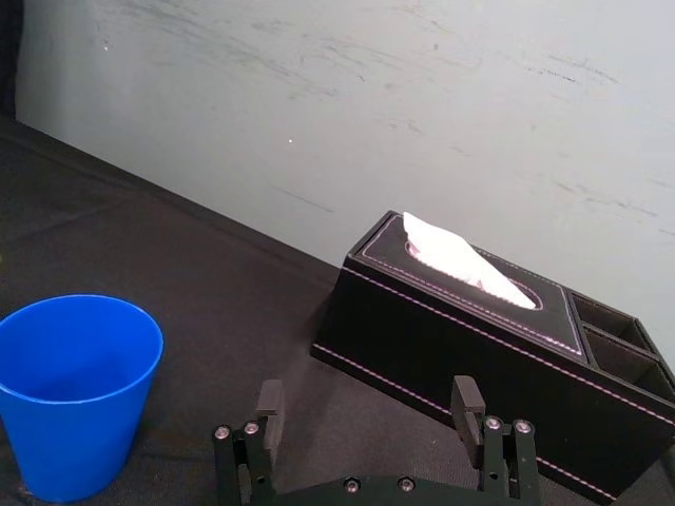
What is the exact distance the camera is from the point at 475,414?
158 mm

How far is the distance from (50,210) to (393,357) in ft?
1.131

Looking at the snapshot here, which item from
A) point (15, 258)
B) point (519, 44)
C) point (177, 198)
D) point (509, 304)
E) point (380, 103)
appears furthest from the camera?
point (380, 103)

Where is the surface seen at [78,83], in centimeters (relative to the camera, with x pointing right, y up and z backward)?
(-51.5, 34.5, -80.6)

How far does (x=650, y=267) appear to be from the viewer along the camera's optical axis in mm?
596

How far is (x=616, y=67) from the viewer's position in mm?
524

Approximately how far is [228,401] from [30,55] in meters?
0.920

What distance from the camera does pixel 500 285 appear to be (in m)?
0.307

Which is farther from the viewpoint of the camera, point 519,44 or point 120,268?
point 519,44

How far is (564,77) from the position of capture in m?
0.545

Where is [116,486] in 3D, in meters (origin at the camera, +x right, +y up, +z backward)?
(-0.112, -0.113, -0.205)

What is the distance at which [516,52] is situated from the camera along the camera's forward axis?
1.814ft

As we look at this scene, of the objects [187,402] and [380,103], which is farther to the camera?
[380,103]

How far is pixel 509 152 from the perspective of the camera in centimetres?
59.9

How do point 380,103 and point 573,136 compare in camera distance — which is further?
point 380,103

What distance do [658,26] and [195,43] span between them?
26.25 inches

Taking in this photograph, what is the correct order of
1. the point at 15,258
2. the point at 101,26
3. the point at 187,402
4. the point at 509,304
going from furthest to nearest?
the point at 101,26, the point at 15,258, the point at 509,304, the point at 187,402

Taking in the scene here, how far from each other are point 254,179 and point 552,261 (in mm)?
515

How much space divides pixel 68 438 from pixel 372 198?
0.580m

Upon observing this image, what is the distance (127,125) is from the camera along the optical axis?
803 mm

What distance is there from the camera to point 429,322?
0.926ft

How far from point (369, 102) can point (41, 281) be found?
499 millimetres

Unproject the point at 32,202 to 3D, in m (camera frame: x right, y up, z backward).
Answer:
(-0.292, 0.054, -0.388)
